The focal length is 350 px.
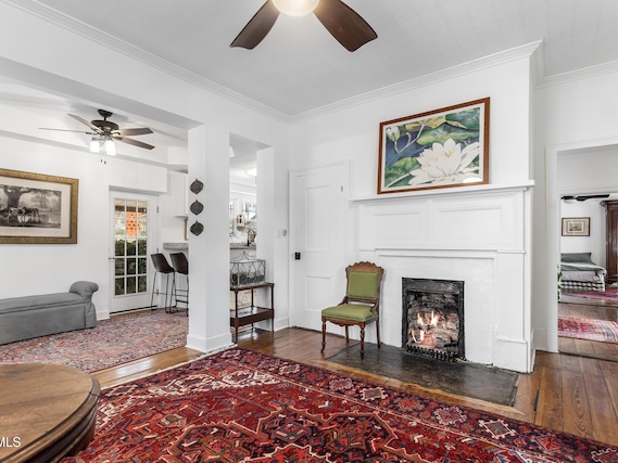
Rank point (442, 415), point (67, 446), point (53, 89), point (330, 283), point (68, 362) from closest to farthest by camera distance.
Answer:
point (67, 446) → point (442, 415) → point (53, 89) → point (68, 362) → point (330, 283)

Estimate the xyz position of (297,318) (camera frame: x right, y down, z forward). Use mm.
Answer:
(-163, 1201, 4849)

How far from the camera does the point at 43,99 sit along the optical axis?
404 centimetres

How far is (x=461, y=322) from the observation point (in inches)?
136

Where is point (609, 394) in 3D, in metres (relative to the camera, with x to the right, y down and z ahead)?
(2.32, 1.26, 2.68)

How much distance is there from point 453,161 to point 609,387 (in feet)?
7.60

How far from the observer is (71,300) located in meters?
4.73

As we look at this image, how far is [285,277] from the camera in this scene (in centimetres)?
484

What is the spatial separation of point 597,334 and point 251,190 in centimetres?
688

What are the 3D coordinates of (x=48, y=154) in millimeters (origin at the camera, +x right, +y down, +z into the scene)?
(-3713, -1100, 5023)

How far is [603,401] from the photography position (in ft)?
8.39

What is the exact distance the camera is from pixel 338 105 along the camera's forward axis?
4.46 metres

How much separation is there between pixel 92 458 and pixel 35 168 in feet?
14.7

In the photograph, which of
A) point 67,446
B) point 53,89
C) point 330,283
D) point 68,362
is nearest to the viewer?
point 67,446

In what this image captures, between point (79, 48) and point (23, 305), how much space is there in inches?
128

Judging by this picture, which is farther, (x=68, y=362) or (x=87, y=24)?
(x=68, y=362)

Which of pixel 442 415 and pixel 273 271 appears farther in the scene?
pixel 273 271

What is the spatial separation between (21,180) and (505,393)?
6.14m

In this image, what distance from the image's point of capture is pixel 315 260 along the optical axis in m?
4.68

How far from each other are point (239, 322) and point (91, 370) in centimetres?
149

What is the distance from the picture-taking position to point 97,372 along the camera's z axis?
3194 millimetres

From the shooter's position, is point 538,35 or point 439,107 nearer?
point 538,35

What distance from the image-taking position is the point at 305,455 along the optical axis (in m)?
1.94
